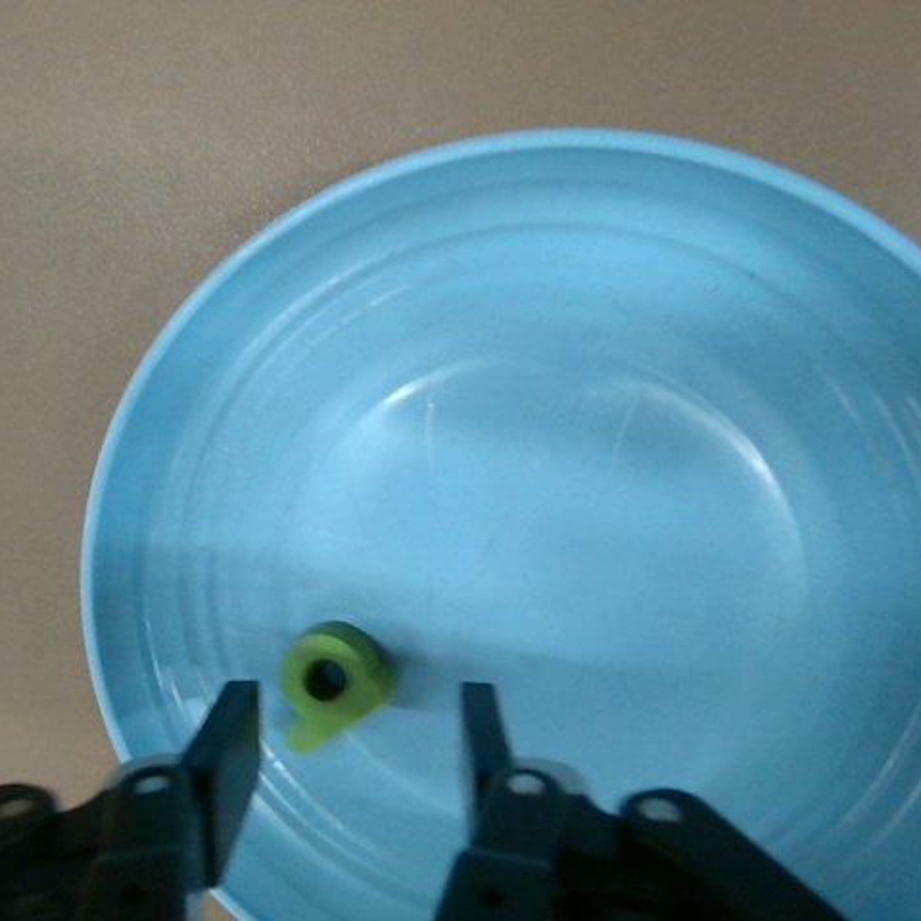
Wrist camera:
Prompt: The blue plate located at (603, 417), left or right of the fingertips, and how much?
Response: It's 5.3 cm to the right.

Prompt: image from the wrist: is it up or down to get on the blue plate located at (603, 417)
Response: Up from the camera's view.

